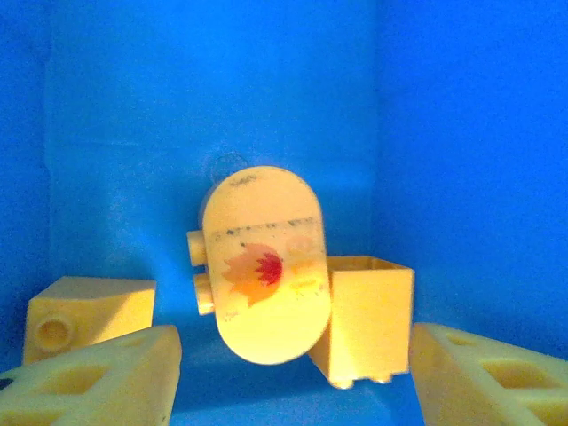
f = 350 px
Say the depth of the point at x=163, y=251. roughly 131 mm
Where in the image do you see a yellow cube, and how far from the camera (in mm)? x=365, y=315, 120 mm
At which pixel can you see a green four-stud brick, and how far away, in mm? not in frame
